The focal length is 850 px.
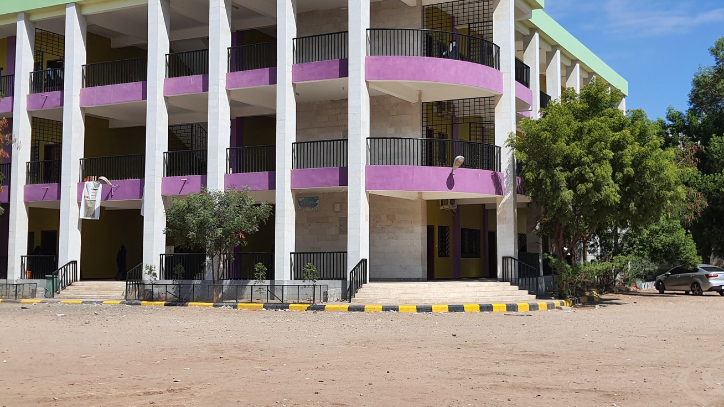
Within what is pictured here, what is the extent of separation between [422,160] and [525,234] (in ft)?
42.7

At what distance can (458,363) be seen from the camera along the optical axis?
12459 mm

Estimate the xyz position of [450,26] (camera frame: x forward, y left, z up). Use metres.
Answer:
(32.33, -3.42, 6.84)

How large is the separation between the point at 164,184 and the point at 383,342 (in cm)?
1733

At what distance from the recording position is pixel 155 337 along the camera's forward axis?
54.6 feet

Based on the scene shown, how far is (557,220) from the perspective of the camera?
91.2 feet

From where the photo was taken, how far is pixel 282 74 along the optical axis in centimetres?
2825

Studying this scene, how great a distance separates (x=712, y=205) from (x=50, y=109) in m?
31.3

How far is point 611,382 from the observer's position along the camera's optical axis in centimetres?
1053

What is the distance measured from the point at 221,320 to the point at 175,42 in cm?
1996

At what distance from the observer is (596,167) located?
24.9 meters

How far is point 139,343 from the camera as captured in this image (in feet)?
50.8

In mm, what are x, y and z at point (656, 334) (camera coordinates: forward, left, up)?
(16746, -5910, -2642)

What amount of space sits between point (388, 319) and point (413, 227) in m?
9.64

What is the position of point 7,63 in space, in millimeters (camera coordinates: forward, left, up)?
(35874, 14665, 5839)

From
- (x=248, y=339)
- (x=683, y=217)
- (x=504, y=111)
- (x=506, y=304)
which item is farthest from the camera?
(x=683, y=217)

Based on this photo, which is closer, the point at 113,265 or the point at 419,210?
the point at 419,210

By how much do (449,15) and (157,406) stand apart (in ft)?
82.8

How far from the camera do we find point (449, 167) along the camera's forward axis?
27941 mm

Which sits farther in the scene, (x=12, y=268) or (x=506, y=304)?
(x=12, y=268)

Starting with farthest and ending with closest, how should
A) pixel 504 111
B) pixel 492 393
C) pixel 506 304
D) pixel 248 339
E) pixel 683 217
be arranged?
1. pixel 683 217
2. pixel 504 111
3. pixel 506 304
4. pixel 248 339
5. pixel 492 393

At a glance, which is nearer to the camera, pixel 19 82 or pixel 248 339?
pixel 248 339

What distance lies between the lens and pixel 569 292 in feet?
90.7
